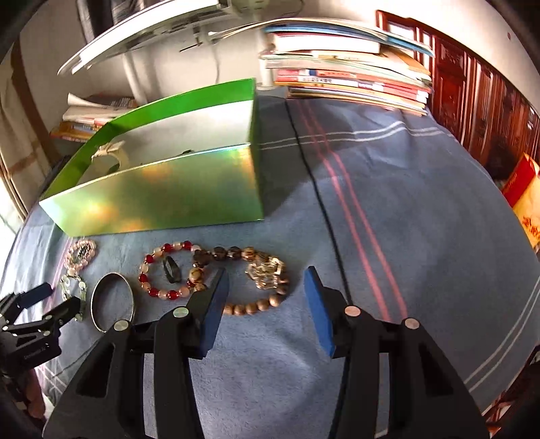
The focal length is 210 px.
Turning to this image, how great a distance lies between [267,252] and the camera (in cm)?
15.4

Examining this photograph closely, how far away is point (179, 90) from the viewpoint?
471 millimetres

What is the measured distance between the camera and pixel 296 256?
14.9 centimetres

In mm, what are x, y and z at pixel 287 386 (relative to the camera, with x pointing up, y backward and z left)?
(-96, -92, -12)

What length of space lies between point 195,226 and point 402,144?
0.873 feet

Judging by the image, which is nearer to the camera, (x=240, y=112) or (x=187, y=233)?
(x=187, y=233)

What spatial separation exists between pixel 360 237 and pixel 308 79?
0.311 metres

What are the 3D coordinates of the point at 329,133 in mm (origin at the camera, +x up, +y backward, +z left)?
(113, -248, -82)

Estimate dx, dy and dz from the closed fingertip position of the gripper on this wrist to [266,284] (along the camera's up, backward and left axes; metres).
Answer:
(-0.007, -0.006, 0.001)

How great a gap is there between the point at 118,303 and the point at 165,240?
2.90 inches

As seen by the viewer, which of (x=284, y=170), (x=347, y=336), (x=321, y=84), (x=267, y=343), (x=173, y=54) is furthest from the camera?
(x=173, y=54)

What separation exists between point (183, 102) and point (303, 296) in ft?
0.980

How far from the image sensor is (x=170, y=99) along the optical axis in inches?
9.79

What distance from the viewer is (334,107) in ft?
0.901

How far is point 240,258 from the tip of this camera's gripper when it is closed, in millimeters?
32

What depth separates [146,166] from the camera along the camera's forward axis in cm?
12.0

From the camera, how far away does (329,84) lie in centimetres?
30.7

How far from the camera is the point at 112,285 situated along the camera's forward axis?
145 mm

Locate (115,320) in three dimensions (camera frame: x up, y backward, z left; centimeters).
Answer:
(-8.4, -12.4, 12.6)

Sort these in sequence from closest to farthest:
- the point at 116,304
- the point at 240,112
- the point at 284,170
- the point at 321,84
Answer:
the point at 116,304
the point at 284,170
the point at 240,112
the point at 321,84

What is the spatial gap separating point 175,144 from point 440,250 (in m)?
0.352

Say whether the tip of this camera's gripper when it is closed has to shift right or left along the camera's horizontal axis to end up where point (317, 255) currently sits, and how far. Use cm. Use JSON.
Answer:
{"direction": "right", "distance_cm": 3.6}

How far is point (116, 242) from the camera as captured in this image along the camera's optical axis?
0.175 meters

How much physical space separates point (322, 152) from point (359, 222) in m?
0.104

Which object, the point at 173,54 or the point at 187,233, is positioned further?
the point at 173,54

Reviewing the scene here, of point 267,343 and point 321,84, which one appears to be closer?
point 267,343

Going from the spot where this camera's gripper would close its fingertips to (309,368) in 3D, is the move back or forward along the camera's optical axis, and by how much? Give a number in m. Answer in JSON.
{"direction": "back", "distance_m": 0.032}
